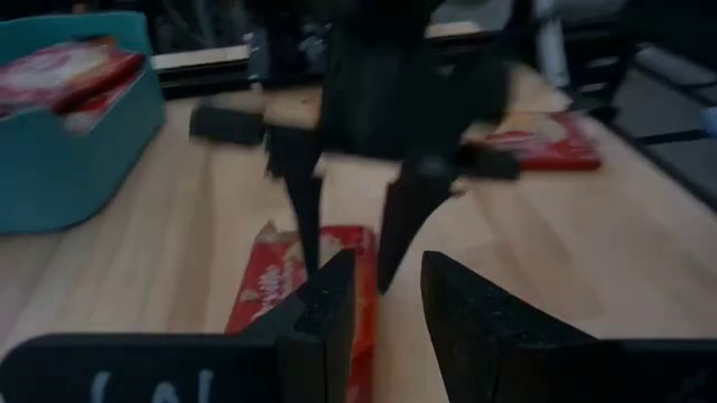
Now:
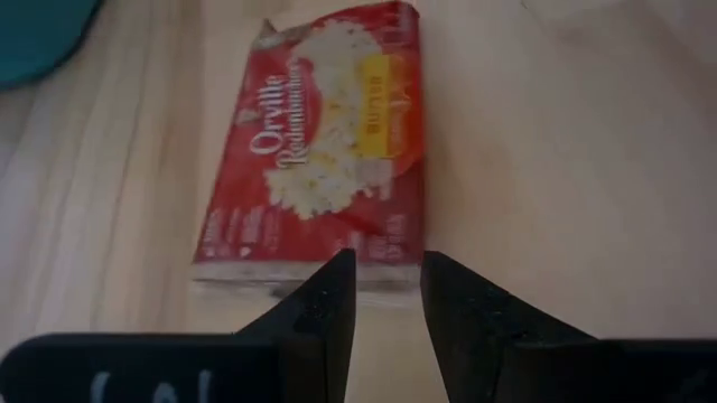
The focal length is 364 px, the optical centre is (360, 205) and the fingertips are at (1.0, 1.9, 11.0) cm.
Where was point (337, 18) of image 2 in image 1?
[321, 231]
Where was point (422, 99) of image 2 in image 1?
[375, 298]
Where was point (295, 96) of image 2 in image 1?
[287, 286]
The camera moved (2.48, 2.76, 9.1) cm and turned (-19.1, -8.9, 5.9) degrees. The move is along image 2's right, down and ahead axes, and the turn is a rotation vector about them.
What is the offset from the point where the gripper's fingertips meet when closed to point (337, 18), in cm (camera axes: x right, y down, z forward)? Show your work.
Same point in image 1: (321, 231)
Lens distortion: small
Corrected for the turn = (321, 231) rotated by (19.1, 8.9, -5.9) degrees = (374, 109)
Parallax in y = 109 - 18 = 91 px
Pixels from centre = 109 - 205 = -96 px
Depth = (focal length * move down - pixels from centre * move ahead) / parallax = (364 * 2.76 - (-96) * 9.1) / 91 = (1004.64 - (-873.6)) / 91 = 1878.24 / 91 = 20.6 cm
Right of the camera = (x - centre x) * depth / focal length = (337 - 360) * 20.6 / 364 = -1.3 cm
Down from the camera = (y - centre y) * depth / focal length = (18 - 205) * 20.6 / 364 = -10.6 cm
Offset = (right, down, depth) - fingertips = (-1.3, -10.6, 20.6) - (1.0, 1.9, 11.0) = (-2.3, -12.5, 9.6) cm
Is that point where the fingertips would close? no
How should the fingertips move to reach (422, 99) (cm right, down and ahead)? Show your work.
Same point in image 1: (375, 298)
Lens distortion: small
Corrected for the turn = (375, 298) rotated by (19.1, 8.9, -5.9) degrees = (435, 170)
Parallax in y = 170 - 99 = 71 px
Pixels from centre = 170 - 205 = -35 px
Depth = (focal length * move down - pixels from centre * move ahead) / parallax = (364 * 2.76 - (-35) * 9.1) / 71 = (1004.64 - (-318.5)) / 71 = 1323.14 / 71 = 18.6 cm
Right of the camera = (x - centre x) * depth / focal length = (422 - 360) * 18.6 / 364 = 3.2 cm
Down from the camera = (y - centre y) * depth / focal length = (99 - 205) * 18.6 / 364 = -5.4 cm
Offset = (right, down, depth) - fingertips = (3.2, -5.4, 18.6) - (1.0, 1.9, 11.0) = (2.2, -7.3, 7.6) cm
Is that point where the fingertips would close? no
